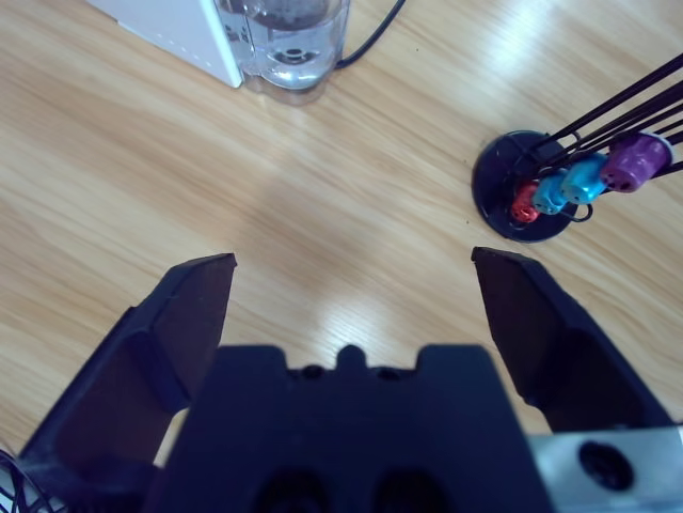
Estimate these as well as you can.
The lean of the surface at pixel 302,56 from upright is 4 deg.
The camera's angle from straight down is 7 deg.
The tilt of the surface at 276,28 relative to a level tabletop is 87 deg.
